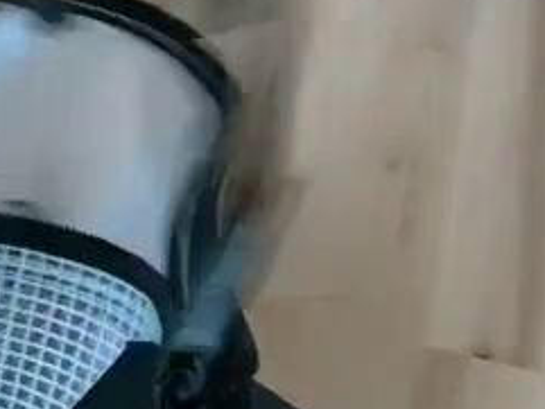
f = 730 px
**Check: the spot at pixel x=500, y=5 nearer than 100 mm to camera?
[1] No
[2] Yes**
[1] No

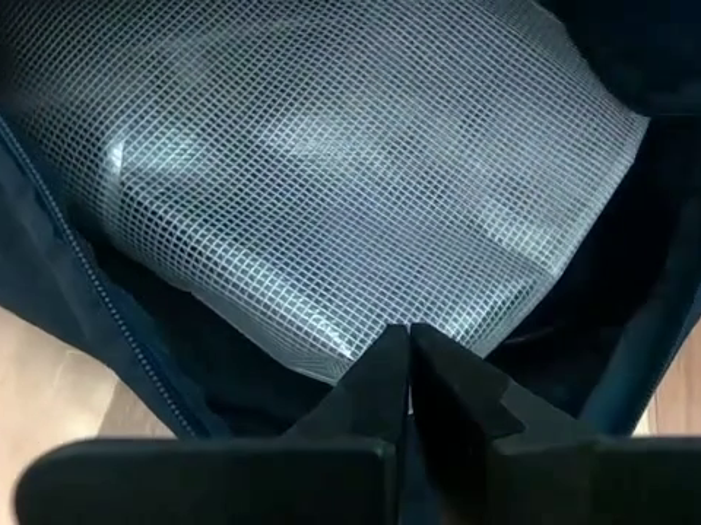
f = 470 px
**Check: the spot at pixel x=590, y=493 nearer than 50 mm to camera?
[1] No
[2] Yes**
[2] Yes

